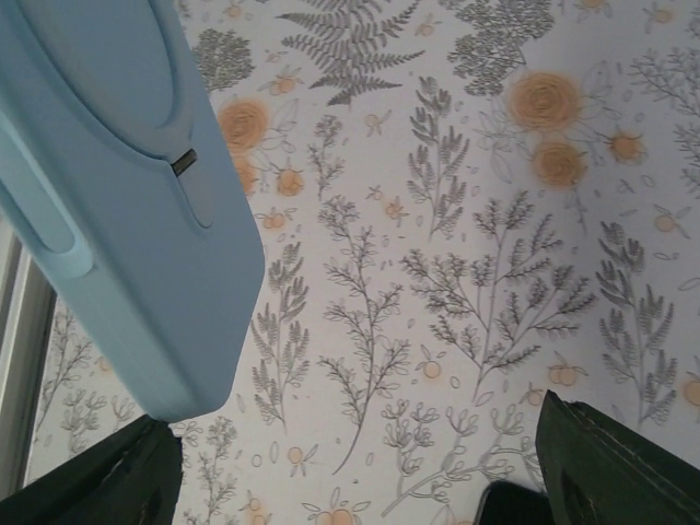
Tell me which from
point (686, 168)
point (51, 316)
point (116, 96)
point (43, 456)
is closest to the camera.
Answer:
point (116, 96)

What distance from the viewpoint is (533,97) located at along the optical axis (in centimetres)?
28.3

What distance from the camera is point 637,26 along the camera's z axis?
0.280 metres

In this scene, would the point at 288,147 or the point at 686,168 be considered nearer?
the point at 686,168

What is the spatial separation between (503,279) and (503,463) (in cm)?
9.6

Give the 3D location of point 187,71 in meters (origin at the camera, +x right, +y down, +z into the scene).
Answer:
(-0.040, -0.047, 0.116)

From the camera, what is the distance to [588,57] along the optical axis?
282 mm

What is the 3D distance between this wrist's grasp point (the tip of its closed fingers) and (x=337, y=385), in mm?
174

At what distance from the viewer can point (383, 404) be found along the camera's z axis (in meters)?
0.257

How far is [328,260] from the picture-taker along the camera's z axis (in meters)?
0.284

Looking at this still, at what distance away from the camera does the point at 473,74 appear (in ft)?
0.968

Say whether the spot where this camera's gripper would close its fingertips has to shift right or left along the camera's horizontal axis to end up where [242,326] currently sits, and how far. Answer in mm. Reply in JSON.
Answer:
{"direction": "left", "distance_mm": 31}

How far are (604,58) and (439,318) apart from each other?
0.614ft

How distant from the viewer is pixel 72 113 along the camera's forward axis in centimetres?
7.1

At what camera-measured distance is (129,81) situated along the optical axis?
89 mm

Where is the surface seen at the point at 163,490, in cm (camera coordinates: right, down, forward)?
(-3.6, 4.5, 9.2)

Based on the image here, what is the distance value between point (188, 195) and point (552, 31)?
0.279 metres

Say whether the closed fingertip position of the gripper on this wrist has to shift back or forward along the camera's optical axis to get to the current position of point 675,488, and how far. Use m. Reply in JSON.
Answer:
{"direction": "back", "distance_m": 0.035}

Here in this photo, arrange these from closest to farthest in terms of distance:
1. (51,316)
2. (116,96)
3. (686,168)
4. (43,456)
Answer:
(116,96)
(686,168)
(43,456)
(51,316)

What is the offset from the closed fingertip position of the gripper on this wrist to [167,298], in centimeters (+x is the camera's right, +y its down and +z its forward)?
(-3.7, -2.8, -0.9)

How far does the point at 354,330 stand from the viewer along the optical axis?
270 millimetres

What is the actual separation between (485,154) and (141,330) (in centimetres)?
24.5

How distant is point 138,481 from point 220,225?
0.061 meters

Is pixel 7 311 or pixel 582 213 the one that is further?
pixel 7 311

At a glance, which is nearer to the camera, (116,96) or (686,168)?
(116,96)

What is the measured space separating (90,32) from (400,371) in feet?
0.714

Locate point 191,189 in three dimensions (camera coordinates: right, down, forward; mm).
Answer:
(-36, -16, 107)
